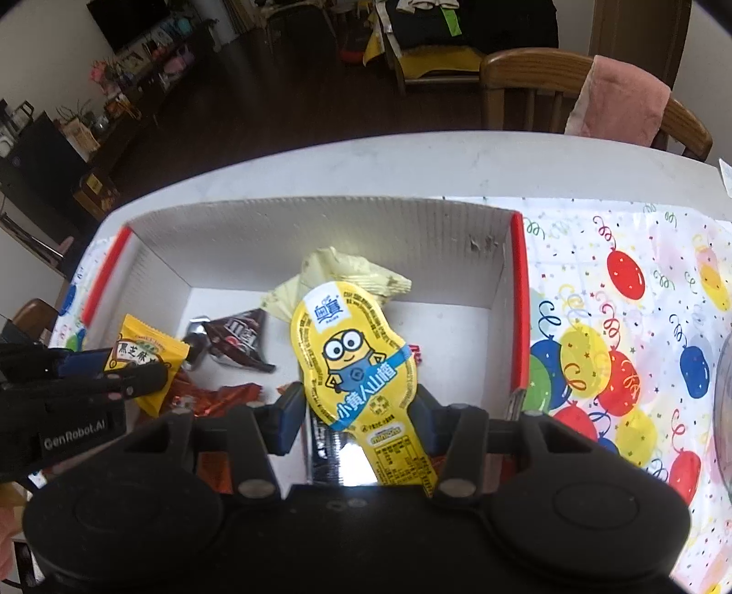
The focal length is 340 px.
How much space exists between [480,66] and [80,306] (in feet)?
2.27

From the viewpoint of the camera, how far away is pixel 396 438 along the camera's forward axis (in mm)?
133

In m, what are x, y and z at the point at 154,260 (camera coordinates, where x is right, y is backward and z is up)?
(-0.177, -0.256, 0.044)

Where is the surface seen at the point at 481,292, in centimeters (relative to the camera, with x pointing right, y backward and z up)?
(8.3, -22.1, 1.3)

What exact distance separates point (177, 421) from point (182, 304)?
0.827ft

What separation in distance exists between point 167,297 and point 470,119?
158.6 centimetres

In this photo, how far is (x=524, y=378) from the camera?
0.12 meters

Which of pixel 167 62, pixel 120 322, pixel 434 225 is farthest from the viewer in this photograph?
pixel 167 62

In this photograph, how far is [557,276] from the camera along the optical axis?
0.786 ft

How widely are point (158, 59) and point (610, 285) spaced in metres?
3.71

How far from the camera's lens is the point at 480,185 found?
0.965 feet

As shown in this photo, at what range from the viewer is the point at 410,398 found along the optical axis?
0.13m

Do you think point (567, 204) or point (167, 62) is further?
point (167, 62)

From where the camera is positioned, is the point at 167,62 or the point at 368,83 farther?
the point at 167,62

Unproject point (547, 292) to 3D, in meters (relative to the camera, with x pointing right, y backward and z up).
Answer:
(0.146, -0.236, 0.015)

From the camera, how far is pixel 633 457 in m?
0.17

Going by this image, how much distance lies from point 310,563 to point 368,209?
164 millimetres

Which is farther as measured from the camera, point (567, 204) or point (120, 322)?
point (567, 204)

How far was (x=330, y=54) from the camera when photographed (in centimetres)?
205.1

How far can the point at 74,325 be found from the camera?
0.34m

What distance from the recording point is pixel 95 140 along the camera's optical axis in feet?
5.41

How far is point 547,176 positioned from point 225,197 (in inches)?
13.87

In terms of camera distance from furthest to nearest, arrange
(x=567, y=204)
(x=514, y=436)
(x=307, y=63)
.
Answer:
(x=307, y=63) → (x=567, y=204) → (x=514, y=436)
